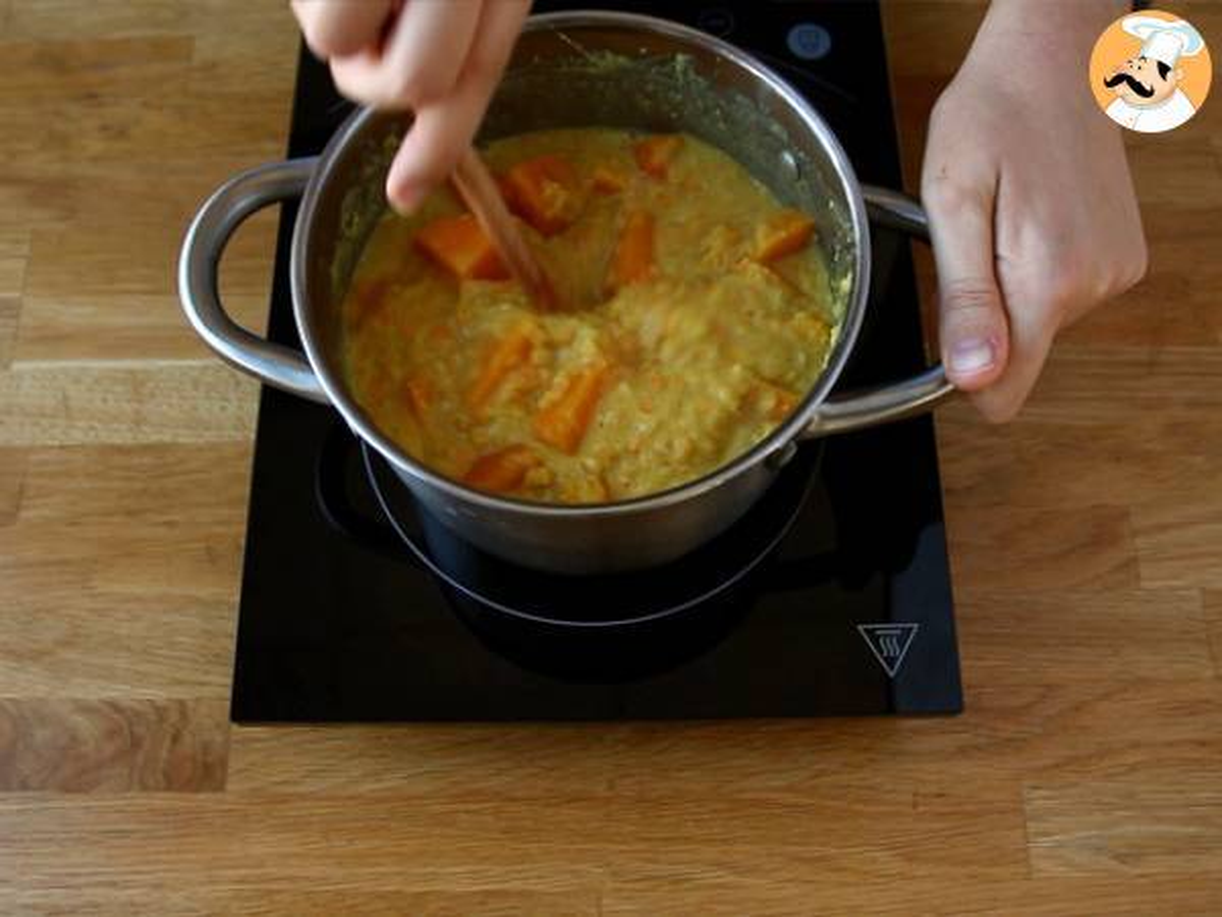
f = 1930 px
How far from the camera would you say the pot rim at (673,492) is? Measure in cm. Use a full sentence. The distance from the camera to the pot rim at (673,492) is 68.1 cm.
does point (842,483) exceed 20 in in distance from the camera Yes.
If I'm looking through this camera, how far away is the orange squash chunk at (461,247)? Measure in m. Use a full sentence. Seen from the camera, the orange squash chunk at (461,247) lies at a depth of 0.818 m.
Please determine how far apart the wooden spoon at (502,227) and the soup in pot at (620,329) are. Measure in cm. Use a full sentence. The vector from the wooden spoon at (502,227) to the soup in pot at (620,329) has a length of 7.1 cm.
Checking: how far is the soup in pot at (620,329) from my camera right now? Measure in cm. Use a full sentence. From where the picture was taken, the soup in pot at (620,329) is about 80.3 cm away.
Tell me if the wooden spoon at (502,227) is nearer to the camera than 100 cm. Yes.
